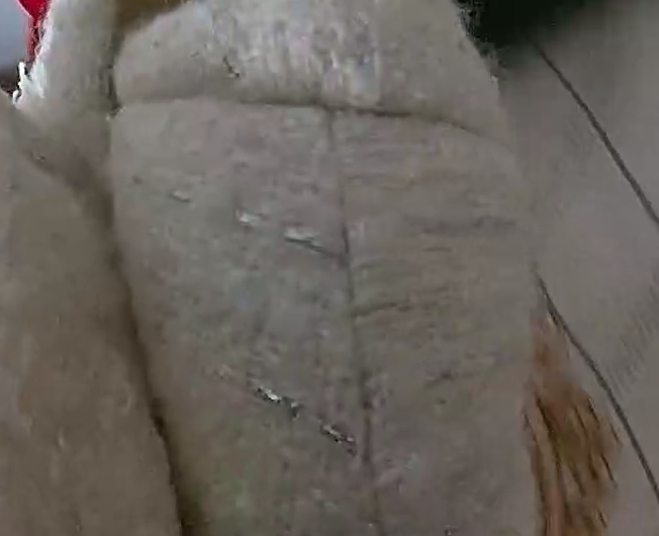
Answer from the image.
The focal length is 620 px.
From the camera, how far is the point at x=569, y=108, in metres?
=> 0.229 m
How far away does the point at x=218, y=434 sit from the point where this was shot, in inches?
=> 3.0 in
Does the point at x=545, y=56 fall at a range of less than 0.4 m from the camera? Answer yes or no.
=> yes
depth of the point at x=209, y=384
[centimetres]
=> 7.8 cm
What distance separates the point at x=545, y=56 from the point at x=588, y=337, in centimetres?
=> 11.1 cm
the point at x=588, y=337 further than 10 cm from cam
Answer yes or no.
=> yes
